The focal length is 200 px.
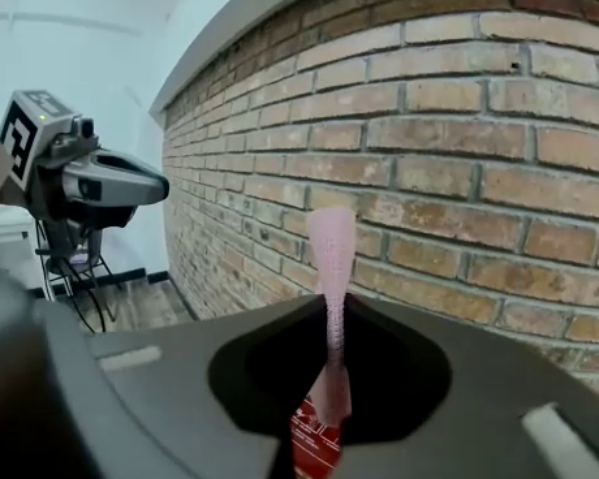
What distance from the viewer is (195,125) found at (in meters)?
0.794

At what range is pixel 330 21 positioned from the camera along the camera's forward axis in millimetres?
251

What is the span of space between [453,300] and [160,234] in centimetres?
200.9

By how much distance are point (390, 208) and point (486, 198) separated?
0.139 metres

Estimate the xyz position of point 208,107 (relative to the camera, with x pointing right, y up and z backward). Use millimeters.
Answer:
(-391, 509, -672)

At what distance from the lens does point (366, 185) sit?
294 millimetres

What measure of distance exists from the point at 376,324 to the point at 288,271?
0.409 metres

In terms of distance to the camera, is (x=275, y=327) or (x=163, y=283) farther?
(x=163, y=283)

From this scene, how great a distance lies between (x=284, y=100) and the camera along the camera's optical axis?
1.252 feet

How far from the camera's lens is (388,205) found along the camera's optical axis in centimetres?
27.6

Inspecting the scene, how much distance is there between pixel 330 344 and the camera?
109 millimetres

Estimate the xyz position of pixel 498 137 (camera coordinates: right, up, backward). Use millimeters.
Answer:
(244, 118, -145)

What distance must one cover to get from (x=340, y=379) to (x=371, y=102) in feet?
1.140

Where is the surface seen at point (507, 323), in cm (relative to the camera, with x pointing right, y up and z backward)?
(28.2, -14.0, -18.3)

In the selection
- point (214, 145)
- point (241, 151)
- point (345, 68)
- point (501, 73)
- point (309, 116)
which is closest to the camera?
point (501, 73)

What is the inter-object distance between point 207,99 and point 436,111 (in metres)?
0.862

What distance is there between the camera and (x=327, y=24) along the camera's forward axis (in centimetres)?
25.7

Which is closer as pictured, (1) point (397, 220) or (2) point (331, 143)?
(1) point (397, 220)

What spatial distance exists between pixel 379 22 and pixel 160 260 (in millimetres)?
2130

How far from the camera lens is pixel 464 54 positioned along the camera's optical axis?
0.435 feet

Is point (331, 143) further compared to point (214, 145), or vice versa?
point (214, 145)

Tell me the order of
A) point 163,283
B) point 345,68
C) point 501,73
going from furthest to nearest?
point 163,283
point 345,68
point 501,73

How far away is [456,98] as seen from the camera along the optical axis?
16.5 cm
